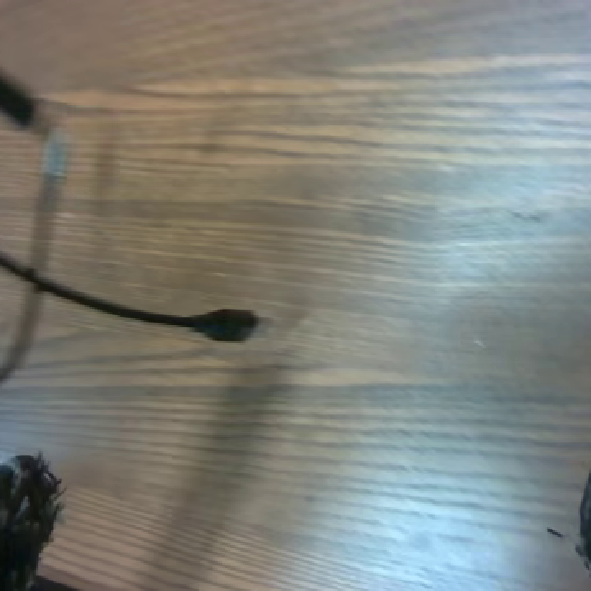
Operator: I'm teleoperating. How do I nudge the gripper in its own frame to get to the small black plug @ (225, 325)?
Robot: The hand-frame displacement from the fingertips to the small black plug @ (225, 325) is 6.3 cm to the left, 8.5 cm down and 22.0 cm forward.
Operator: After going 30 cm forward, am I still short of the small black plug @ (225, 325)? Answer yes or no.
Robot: no
